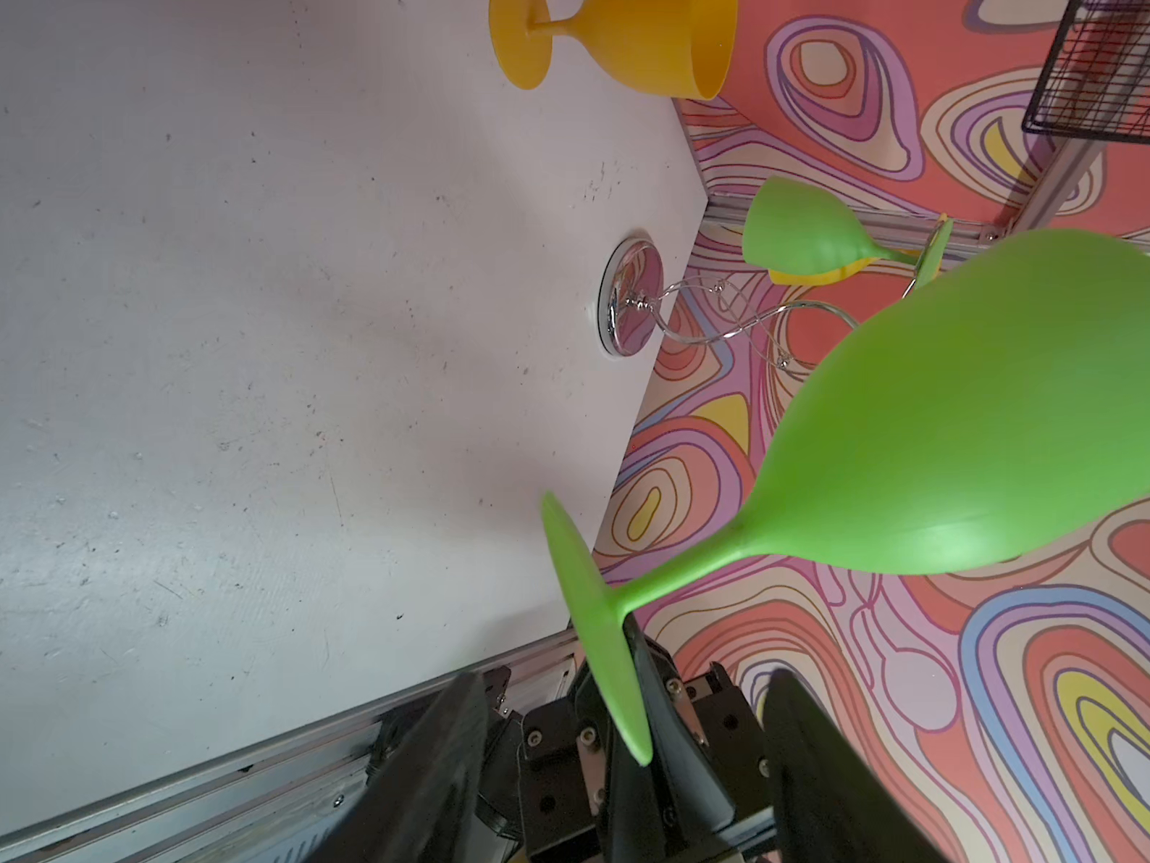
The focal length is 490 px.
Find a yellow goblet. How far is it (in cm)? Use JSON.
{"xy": [662, 43], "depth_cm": 31.1}
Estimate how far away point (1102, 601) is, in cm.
58.5
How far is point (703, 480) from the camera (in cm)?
80.2
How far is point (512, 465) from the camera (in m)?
0.541
